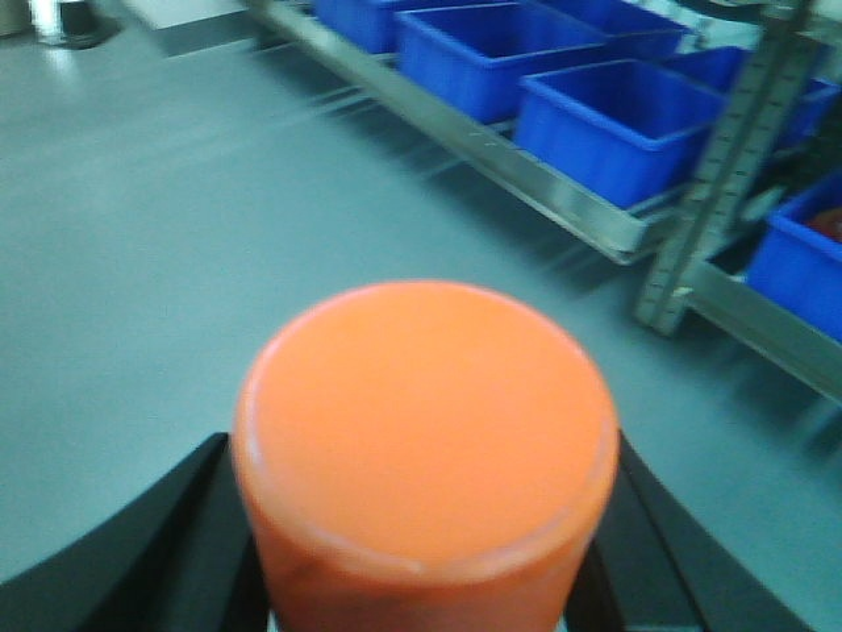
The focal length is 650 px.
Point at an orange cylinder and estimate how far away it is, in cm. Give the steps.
Pixel: (424, 421)
Edge pixels: (232, 456), (617, 456)
Size in pixels = 617 - 232 = 385 px
Real size: about 5.1 cm
Depth = focal length * real size / size in pixels = 650 * 5.1 / 385 = 8.6 cm
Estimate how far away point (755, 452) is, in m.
1.351
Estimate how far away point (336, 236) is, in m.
1.799
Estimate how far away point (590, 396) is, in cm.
9.3
